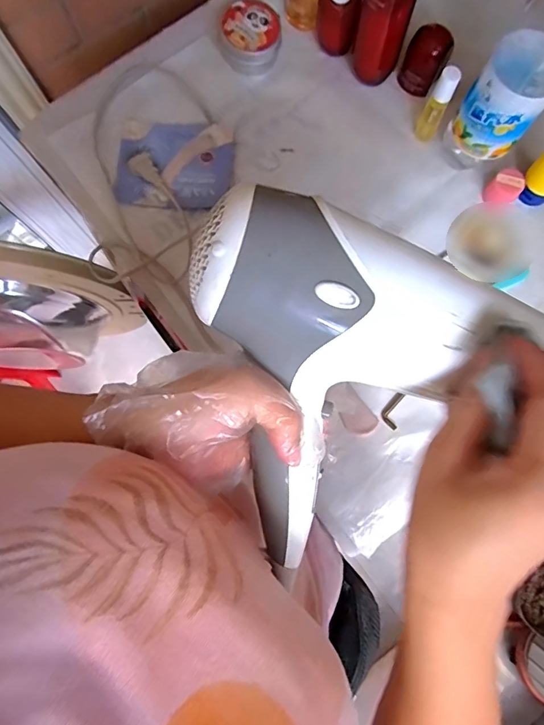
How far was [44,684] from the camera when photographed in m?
0.143

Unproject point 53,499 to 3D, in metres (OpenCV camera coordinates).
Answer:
(-0.086, 0.054, 0.176)

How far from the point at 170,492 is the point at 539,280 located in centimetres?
45.3

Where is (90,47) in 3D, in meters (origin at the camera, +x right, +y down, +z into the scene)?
(-0.266, -0.461, 0.654)

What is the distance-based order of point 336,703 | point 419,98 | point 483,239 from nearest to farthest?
point 336,703
point 483,239
point 419,98

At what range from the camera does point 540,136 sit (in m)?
0.490

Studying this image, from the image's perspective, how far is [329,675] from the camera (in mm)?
199

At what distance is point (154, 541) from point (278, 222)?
5.90 inches

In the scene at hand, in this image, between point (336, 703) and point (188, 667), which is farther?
point (336, 703)

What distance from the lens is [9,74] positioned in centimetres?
63.8

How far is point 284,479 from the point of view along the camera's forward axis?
24.8 centimetres

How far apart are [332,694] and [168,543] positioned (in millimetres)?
97

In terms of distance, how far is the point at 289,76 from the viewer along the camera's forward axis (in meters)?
0.523

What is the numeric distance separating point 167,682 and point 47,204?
0.964m

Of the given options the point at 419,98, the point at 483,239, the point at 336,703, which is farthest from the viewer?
the point at 419,98

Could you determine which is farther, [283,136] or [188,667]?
[283,136]

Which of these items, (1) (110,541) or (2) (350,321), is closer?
(1) (110,541)

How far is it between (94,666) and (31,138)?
55.2cm

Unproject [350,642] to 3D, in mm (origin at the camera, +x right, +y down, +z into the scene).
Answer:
(73, 259, 414)

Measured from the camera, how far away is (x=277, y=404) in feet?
0.732

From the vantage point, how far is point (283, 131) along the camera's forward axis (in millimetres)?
506

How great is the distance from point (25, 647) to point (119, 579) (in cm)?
3.5

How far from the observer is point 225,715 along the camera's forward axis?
0.167m
